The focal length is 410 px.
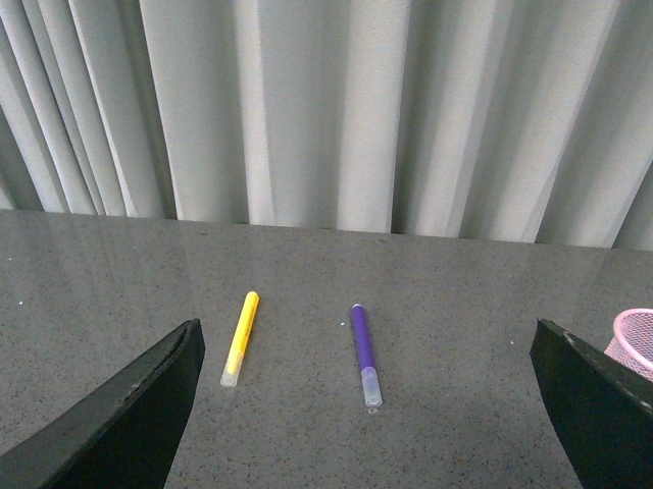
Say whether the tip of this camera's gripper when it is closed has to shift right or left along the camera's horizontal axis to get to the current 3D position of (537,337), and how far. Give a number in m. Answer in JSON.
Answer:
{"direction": "right", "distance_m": 0.043}

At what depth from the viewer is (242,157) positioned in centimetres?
66.5

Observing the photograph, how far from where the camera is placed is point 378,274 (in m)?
0.571

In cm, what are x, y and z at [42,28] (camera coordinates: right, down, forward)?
(-36.5, -28.7, 51.9)

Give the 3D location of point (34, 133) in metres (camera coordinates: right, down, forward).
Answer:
(-0.446, -0.178, 0.615)

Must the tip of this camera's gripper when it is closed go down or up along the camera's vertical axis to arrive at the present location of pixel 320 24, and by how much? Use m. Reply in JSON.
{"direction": "up", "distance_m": 0.319}

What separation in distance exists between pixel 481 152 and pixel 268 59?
13.36 inches

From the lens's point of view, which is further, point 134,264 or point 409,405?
point 134,264

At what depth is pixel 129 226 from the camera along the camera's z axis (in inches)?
25.98

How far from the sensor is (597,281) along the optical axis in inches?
22.83

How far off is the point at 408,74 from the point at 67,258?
0.548m

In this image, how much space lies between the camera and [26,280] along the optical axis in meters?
0.531

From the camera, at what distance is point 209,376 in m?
0.404

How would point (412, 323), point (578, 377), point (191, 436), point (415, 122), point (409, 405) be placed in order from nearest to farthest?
point (578, 377) < point (191, 436) < point (409, 405) < point (412, 323) < point (415, 122)

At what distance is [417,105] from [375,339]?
35.2cm

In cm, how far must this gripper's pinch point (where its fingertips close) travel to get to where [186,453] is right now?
30.2

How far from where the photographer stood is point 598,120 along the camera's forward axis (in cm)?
59.1

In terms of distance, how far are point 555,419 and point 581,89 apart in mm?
570

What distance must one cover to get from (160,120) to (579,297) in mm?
647

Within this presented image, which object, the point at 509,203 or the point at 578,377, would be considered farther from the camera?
the point at 509,203

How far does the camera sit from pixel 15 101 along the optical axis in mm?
586

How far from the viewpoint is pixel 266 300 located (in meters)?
0.513

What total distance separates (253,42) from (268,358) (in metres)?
0.396

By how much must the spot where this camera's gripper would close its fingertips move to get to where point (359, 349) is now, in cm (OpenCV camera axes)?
(2.7, 8.5, 33.4)

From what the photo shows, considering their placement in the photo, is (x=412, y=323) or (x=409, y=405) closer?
(x=409, y=405)

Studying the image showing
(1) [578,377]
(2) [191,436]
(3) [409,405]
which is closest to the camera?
(1) [578,377]

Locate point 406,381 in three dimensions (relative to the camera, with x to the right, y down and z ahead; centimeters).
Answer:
(8.1, 13.3, 41.1)
